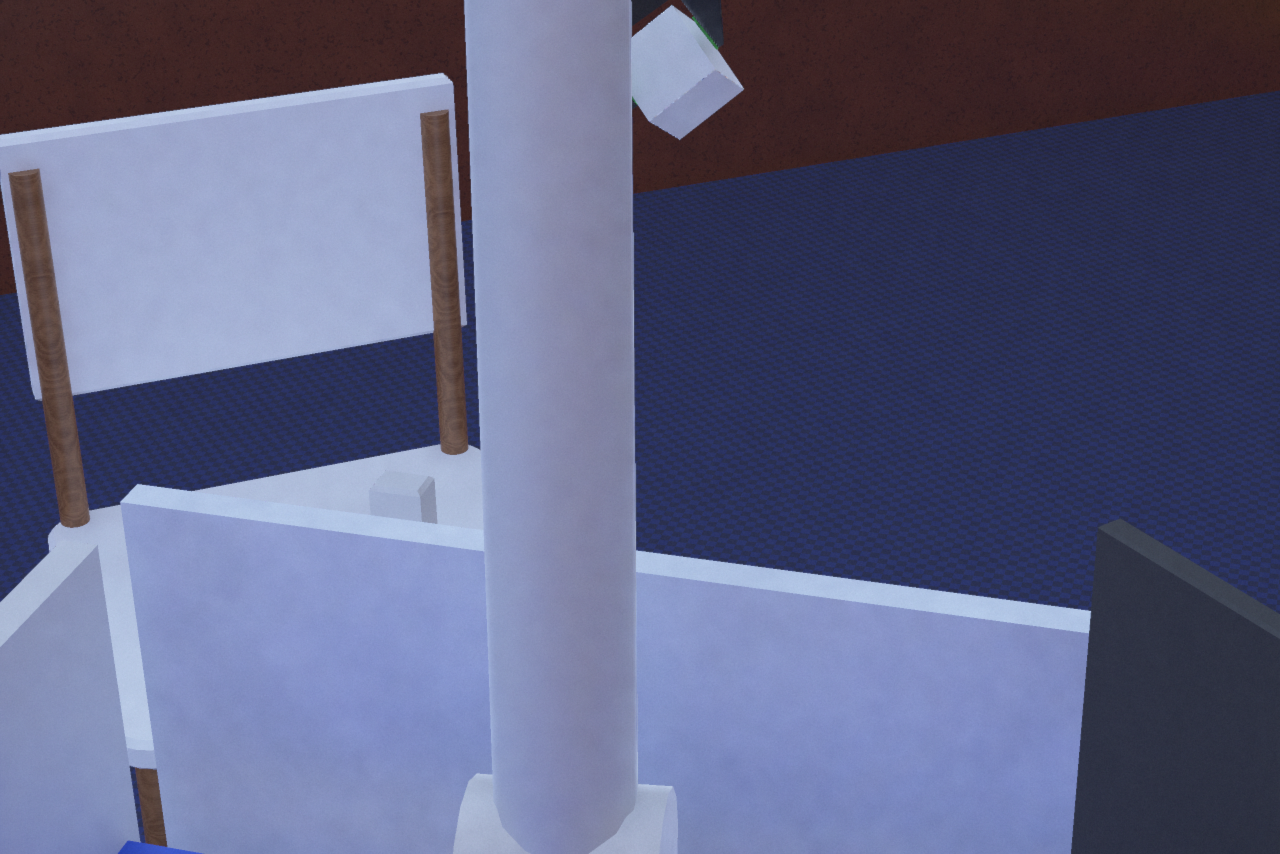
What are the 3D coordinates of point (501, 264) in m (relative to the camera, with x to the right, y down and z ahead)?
(-0.054, -0.063, 0.924)

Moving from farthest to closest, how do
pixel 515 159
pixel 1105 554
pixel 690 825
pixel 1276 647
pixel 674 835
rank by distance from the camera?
pixel 690 825
pixel 674 835
pixel 515 159
pixel 1105 554
pixel 1276 647

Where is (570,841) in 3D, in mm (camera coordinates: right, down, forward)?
(-30, 177, 1020)

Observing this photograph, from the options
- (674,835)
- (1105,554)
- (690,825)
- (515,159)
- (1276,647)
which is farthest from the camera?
(690,825)

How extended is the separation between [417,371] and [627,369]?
8.759 ft

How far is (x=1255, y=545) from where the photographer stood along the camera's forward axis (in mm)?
3106

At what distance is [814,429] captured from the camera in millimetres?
3414

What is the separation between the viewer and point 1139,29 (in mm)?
4444

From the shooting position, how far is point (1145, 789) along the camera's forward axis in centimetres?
64.3

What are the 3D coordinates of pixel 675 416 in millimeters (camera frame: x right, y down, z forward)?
(51, -15, 3457)

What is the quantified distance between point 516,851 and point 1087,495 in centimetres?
230.2

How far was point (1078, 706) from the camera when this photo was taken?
45.19 inches

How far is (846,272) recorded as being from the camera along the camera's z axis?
3897mm

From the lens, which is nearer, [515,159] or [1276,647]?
[1276,647]

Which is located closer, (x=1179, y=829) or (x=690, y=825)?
(x=1179, y=829)

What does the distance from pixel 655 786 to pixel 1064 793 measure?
231mm

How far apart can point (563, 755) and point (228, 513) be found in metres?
0.32

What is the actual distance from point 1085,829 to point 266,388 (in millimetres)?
2974

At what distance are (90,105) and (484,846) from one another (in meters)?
2.96

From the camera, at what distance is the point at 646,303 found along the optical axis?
149.78 inches

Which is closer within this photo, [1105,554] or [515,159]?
[1105,554]

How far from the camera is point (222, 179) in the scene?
7.201 feet

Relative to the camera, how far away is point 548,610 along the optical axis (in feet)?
3.20
